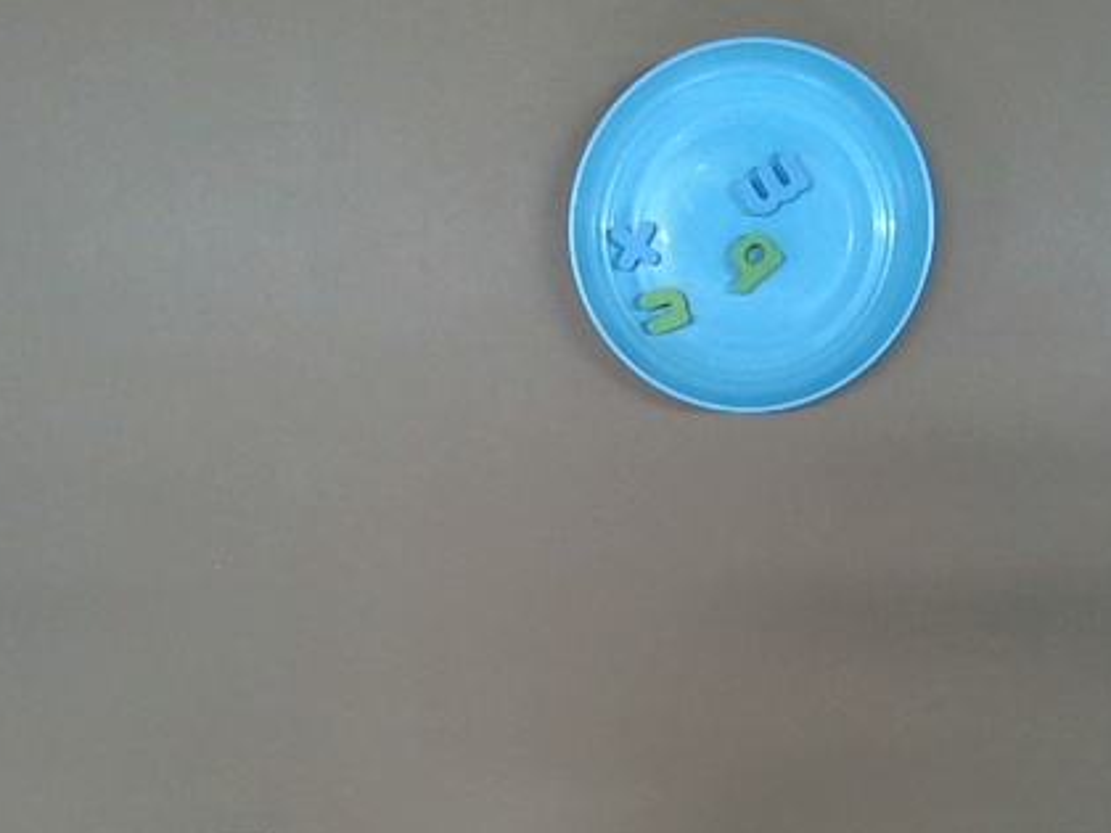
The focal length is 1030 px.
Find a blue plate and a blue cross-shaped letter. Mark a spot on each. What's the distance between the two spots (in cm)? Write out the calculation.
Blue plate: at (755, 194), depth: about 57.0 cm
Blue cross-shaped letter: at (630, 241), depth: about 57.5 cm
Difference across the image: about 7.4 cm
Depth difference = 57.5 - 57.0 = 0.5 cm
Distance = sqrt(difference across the image^2 + depth difference^2) = sqrt(7.4^2 + 0.5^2) = 7.4 cm
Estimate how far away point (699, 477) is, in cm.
60.9
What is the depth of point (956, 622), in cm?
62.2
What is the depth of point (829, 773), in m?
0.641
